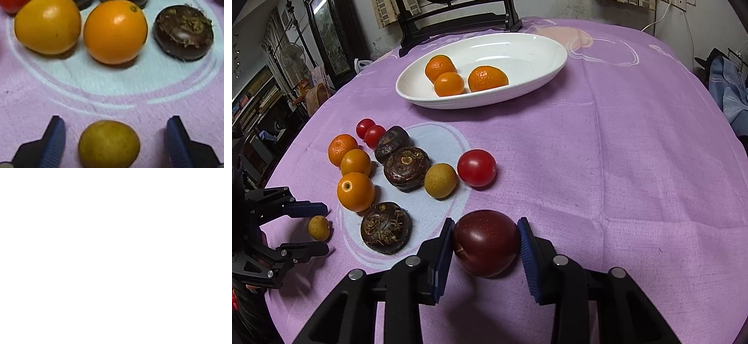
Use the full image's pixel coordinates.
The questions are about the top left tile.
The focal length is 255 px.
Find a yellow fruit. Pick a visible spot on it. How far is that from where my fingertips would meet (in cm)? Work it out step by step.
Where the fingertips would meet: pixel (114, 122), depth ≈ 13.1 cm
Yellow fruit: pixel (109, 147), depth ≈ 10.4 cm
Forward = object depth - fingertip depth = 10.4 - 13.1 = -2.7 cm
Right of the fingertips ≈ -0.2 cm
Down from the fingertips ≈ 0.4 cm
Straight-line distance = sqrt(forward^2 + right^2 + down^2) = sqrt((-2.7)^2 + (-0.2)^2 + 0.4^2) = 2.7 cm
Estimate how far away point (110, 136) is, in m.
0.11
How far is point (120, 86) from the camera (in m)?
0.15
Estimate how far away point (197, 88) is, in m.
0.15
